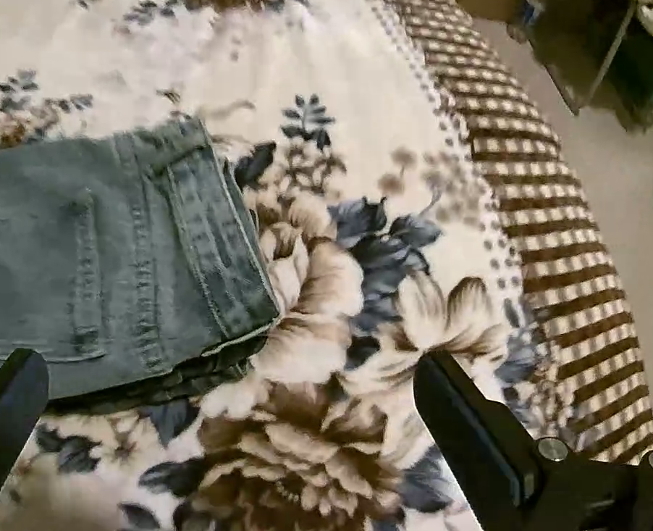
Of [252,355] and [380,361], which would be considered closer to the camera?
[252,355]

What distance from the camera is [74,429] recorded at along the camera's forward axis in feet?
0.947

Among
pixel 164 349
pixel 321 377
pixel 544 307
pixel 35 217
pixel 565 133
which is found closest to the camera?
pixel 164 349

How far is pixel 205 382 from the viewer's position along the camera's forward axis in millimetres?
322

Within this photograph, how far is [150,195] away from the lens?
296mm

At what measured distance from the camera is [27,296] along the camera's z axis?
255 mm

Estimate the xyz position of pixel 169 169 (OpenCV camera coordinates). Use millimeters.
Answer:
(-112, -69, 301)

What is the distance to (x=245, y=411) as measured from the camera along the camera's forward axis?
329 millimetres

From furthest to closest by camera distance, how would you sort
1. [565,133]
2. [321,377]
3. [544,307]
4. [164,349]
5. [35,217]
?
1. [565,133]
2. [544,307]
3. [321,377]
4. [35,217]
5. [164,349]

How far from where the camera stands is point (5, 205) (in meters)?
0.283

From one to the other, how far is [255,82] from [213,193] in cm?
24.3

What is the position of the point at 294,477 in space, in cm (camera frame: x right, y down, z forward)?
(-1.8, 16.4, 31.7)

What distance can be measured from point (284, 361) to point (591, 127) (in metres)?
1.737

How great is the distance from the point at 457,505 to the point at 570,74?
187.3 cm

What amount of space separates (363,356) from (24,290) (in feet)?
0.876

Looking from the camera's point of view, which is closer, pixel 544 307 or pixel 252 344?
pixel 252 344

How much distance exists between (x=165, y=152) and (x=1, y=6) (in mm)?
510

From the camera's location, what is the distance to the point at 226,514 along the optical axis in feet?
0.967

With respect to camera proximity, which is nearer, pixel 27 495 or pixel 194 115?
pixel 27 495

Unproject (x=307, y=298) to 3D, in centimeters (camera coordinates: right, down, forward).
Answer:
(-1.6, 2.8, 37.7)

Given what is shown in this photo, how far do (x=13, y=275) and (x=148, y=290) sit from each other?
10.8 cm

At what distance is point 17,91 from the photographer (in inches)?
15.82

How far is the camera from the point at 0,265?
0.262 m
